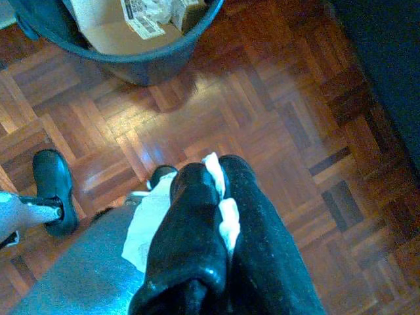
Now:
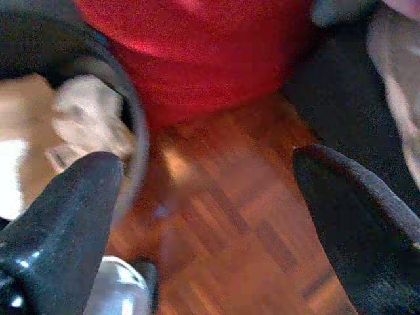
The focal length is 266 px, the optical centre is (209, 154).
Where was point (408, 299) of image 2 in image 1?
on the gripper
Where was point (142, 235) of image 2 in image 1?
[182, 99]
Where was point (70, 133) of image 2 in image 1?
out of view
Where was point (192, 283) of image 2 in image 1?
[220, 145]
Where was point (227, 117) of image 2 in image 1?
[272, 2]
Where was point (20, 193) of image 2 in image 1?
[97, 21]
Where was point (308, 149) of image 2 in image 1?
on the gripper
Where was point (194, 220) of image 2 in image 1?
[228, 93]
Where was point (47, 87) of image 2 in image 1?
out of view
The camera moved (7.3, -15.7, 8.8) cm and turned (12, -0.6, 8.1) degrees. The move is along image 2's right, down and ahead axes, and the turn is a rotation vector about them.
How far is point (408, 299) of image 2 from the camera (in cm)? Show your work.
Match in image 1: it moves with the camera, so can't triangulate
Depth by eye: about 5.6 cm
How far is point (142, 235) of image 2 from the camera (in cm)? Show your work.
Match in image 1: (182, 99)
Lens distortion: small
Without the rotation = (182, 99) rotated by (-12, 0.6, -8.1) degrees = (182, 159)
Shift in y = 159 - 235 = -76 px
Pixels from centre = 159 - 154 = 5 px
Depth = (focal length * move down - pixels from centre * move ahead) / shift = (266 * (-15.7) - 5 * 8.8) / (-76) = (-4176.2 - 44) / (-76) = -4220.2 / (-76) = 55.5 cm
